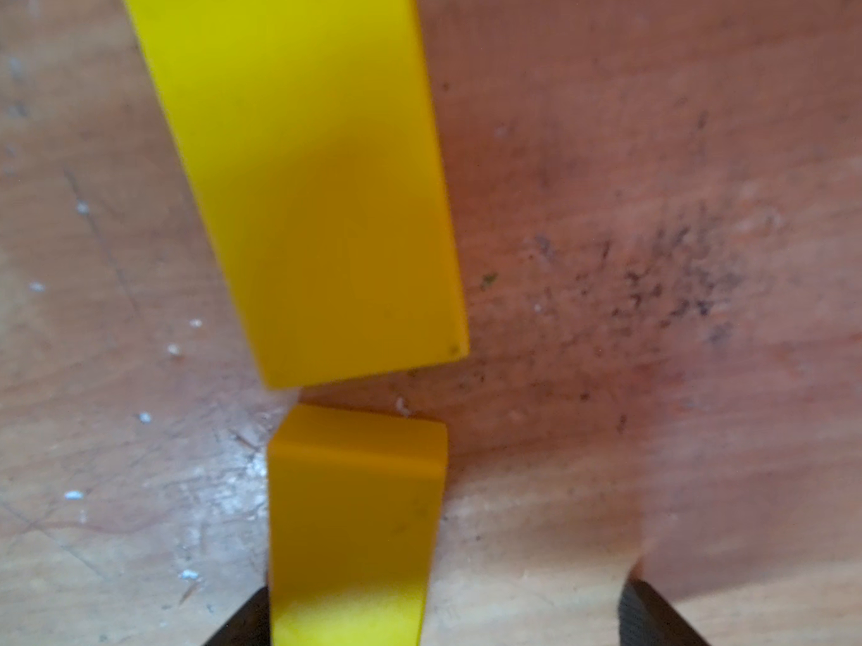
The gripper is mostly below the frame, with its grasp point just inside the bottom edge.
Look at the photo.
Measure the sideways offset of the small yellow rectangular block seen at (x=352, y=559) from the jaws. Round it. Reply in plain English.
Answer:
The off-center distance of the small yellow rectangular block seen at (x=352, y=559) from the gripper centerline is 2 centimeters left.
